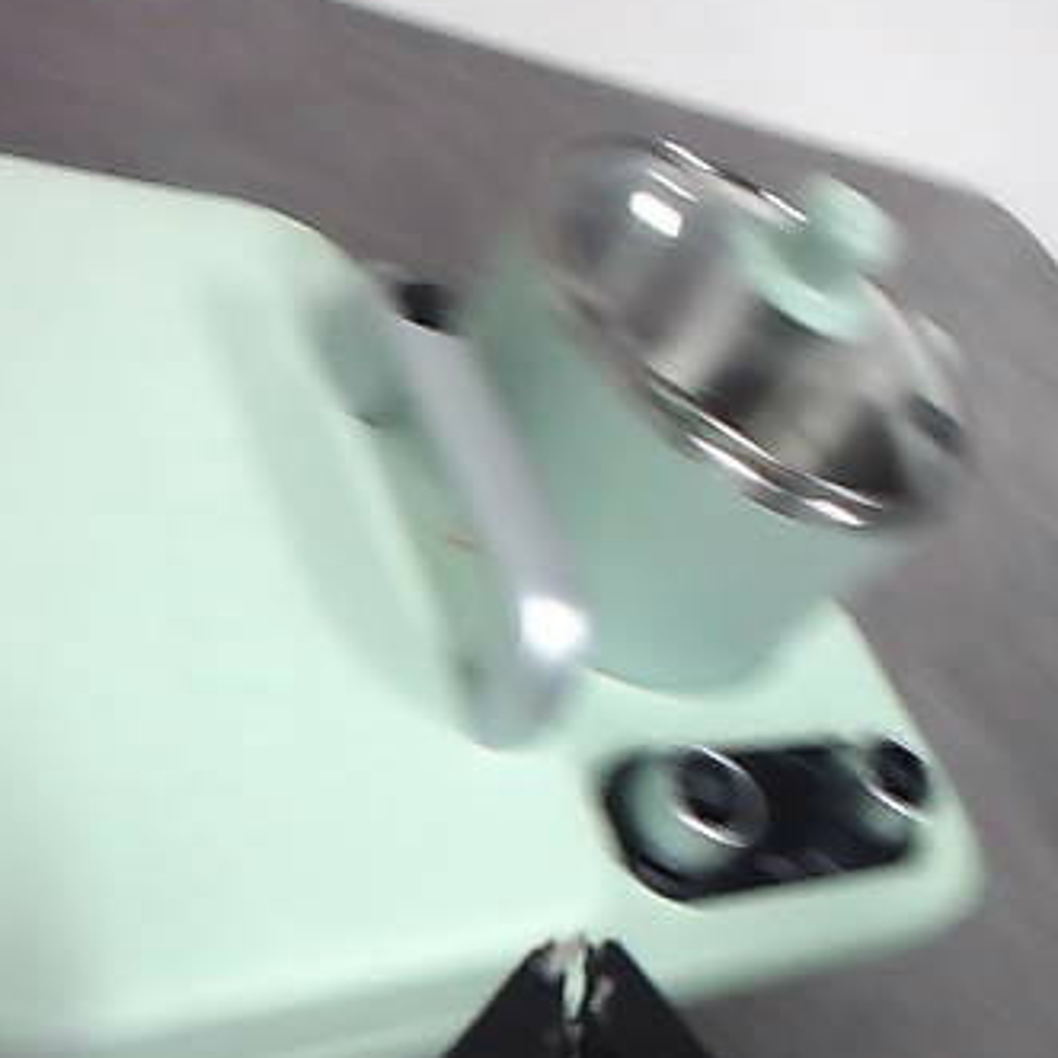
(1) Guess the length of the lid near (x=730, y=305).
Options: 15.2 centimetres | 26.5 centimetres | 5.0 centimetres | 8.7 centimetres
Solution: 15.2 centimetres
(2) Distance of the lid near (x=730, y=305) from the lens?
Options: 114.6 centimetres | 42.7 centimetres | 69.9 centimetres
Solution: 42.7 centimetres
